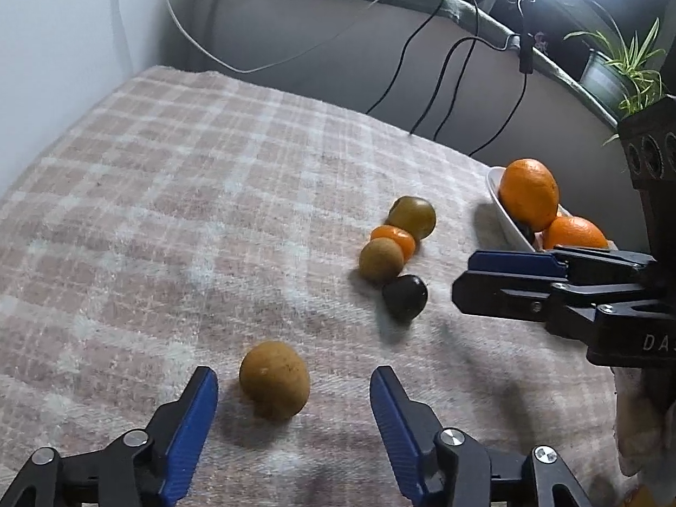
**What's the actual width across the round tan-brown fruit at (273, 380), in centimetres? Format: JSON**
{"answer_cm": 2.6}

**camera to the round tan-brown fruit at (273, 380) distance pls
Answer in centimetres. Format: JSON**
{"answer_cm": 11.7}

